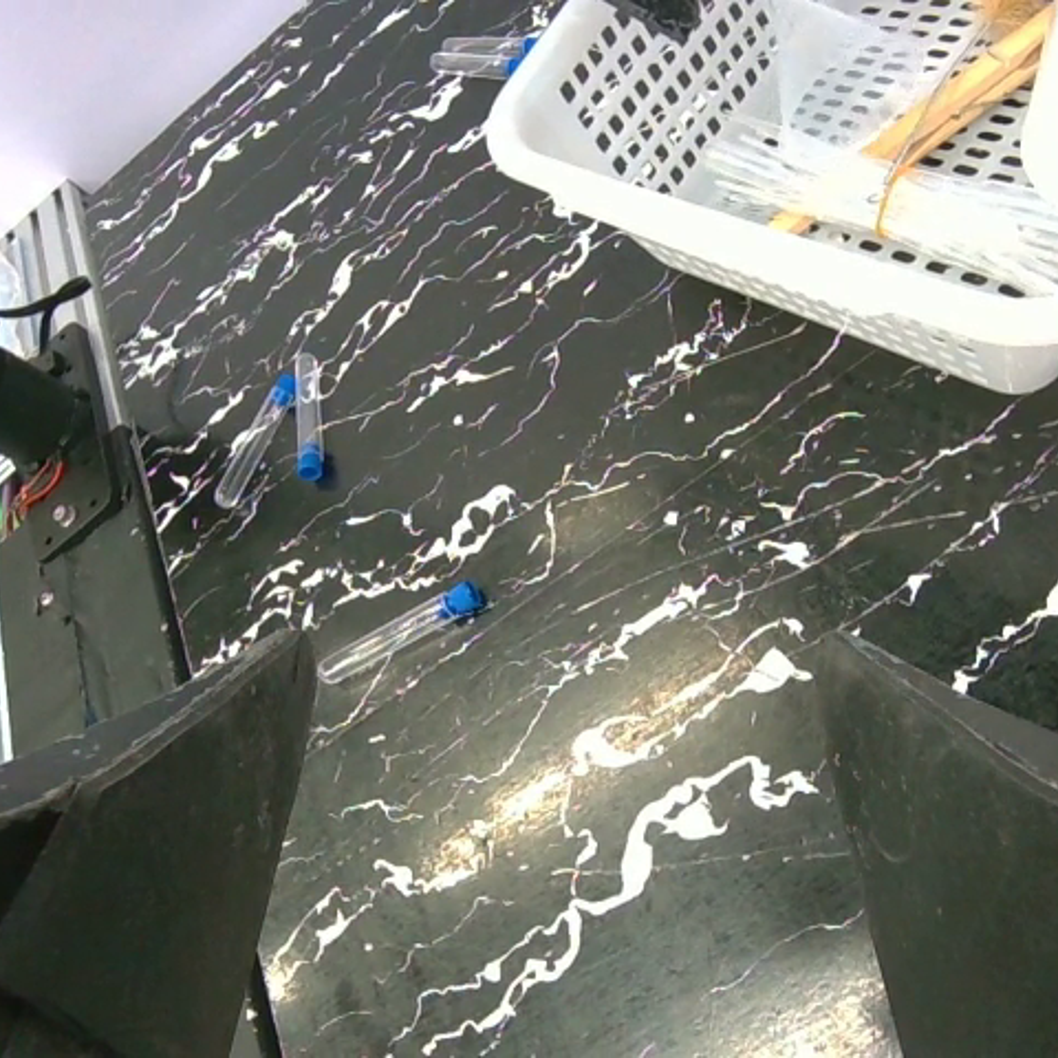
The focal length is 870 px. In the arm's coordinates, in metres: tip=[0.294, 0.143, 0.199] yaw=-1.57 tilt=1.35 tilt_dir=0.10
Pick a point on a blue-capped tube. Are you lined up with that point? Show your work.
Blue-capped tube: at (404, 633)
Going straight down, the gripper lands at: (781, 809)
Error right in the image: about -0.162 m
Error up in the image: about 0.089 m
Image right, in the arm's axes = (cos(yaw), sin(yaw)) = (cos(-1.57), sin(-1.57)) = (0.001, -1.000)
Image up, in the arm's axes = (-sin(yaw), cos(yaw)) = (1.000, 0.001)
Move = error right * image right + error up * image up = -0.162 * (0.001, -1.000) + 0.089 * (1.000, 0.001) = (0.089, 0.162) m
New position = tip + move = (0.294, 0.143) + (0.089, 0.162) = (0.383, 0.305) m
Distance to move = sqrt(0.089^2 + 0.162^2) = 0.185 m
Lined up (within 0.02 m)? 0.185 >= 0.02, so no
